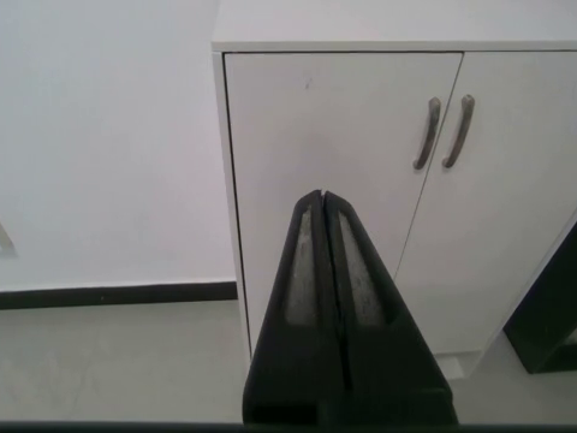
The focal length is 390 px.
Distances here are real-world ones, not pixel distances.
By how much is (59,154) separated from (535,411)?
4.065ft

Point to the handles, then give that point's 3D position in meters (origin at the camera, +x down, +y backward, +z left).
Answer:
(460,131), at (-0.105, -0.487, -0.212)

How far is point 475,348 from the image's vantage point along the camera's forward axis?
0.882 meters

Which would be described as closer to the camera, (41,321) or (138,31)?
(138,31)

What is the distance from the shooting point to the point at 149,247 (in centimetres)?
98.5

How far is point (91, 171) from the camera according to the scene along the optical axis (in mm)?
828

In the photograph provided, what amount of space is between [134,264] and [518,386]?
103.7 cm

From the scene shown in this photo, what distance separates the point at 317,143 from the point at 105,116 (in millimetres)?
481

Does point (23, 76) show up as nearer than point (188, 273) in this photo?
Yes

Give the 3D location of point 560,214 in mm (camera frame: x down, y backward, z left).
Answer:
(-3, -608, -422)

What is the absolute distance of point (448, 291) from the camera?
2.380ft

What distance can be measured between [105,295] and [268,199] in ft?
2.494

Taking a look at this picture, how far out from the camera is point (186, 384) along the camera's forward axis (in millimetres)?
962

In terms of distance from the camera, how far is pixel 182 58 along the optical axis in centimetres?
69.1

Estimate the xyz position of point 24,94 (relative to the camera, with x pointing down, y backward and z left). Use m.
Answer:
(-0.221, -0.717, 0.479)

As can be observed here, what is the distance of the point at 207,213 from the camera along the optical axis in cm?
92.6

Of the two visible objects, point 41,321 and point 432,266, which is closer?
point 432,266

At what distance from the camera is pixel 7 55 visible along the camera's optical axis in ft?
2.207
